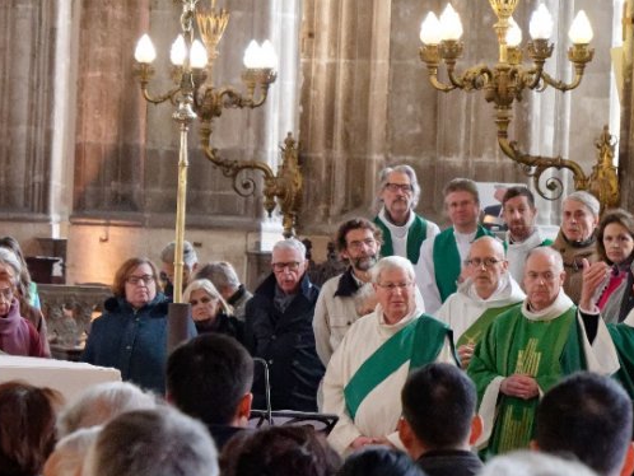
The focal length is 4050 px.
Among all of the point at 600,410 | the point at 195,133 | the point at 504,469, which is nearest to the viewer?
the point at 504,469

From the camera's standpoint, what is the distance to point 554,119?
28523mm

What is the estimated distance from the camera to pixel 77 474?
8.52m

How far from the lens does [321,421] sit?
53.4 ft

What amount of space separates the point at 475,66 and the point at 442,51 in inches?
61.0

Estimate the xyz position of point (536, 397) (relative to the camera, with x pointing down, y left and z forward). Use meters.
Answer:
(0.59, -0.81, 15.00)

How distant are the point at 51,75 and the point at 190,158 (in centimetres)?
195

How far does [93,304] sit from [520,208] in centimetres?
1024

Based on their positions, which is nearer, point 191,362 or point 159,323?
point 191,362

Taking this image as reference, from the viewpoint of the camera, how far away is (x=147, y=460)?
24.4 ft

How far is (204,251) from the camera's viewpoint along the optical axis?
33.1m

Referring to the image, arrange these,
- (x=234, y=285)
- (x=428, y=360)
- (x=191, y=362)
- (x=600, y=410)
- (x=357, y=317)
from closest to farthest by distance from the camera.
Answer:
(x=600, y=410), (x=191, y=362), (x=428, y=360), (x=357, y=317), (x=234, y=285)

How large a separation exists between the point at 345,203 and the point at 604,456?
2099 centimetres

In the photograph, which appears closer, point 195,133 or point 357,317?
point 357,317

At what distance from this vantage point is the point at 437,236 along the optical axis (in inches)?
835

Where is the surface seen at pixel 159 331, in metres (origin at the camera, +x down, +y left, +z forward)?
(0.47, 0.79, 20.29)

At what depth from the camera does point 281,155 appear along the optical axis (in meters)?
30.6

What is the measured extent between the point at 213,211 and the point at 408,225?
12.4 metres

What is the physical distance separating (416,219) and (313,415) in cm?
436

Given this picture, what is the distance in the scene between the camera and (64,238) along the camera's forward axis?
36494mm

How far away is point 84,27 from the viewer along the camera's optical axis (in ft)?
115

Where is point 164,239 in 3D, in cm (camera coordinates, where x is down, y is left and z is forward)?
(2, 127, 3400)

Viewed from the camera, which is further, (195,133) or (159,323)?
(195,133)
